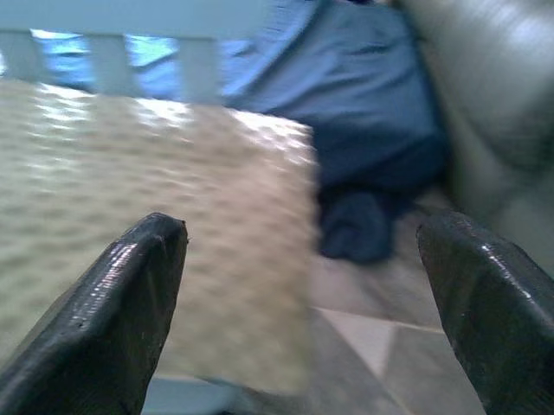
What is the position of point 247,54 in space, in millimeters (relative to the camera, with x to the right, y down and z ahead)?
(-68, -356, 830)

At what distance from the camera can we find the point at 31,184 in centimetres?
25.4

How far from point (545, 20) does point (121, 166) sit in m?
0.60

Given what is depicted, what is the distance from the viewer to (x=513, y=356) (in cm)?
6.3

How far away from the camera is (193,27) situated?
0.33 metres

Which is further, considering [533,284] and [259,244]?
[259,244]

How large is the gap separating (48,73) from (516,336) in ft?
1.48

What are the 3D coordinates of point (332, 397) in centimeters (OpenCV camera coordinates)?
(9.3, 31.5, 56.9)

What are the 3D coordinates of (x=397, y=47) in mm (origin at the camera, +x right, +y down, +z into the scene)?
(305, -395, 872)

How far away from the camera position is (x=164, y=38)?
347 millimetres

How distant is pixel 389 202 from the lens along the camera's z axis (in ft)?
2.58

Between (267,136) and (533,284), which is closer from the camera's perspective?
(533,284)

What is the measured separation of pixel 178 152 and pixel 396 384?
1.770 ft

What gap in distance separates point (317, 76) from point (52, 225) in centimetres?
67.0

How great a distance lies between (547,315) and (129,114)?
1.063ft

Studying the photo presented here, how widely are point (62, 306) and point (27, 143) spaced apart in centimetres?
28.4

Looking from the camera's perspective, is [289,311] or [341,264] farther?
[341,264]

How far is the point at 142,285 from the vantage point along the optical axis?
71mm

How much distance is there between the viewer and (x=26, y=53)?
1.172 feet

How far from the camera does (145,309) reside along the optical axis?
73 millimetres

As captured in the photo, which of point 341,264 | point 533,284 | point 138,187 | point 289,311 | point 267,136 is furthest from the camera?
point 341,264

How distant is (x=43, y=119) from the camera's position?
30.4 centimetres

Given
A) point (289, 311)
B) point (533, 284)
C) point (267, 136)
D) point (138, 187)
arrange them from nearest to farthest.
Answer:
point (533, 284) < point (289, 311) < point (138, 187) < point (267, 136)
